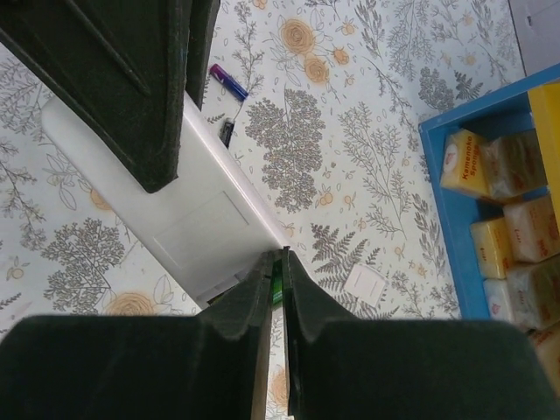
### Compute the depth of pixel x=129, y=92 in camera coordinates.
about 116 millimetres

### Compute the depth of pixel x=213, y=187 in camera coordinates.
about 136 millimetres

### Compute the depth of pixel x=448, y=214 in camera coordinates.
about 418 millimetres

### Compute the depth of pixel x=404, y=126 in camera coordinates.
about 416 millimetres

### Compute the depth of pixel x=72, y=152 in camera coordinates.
about 132 millimetres

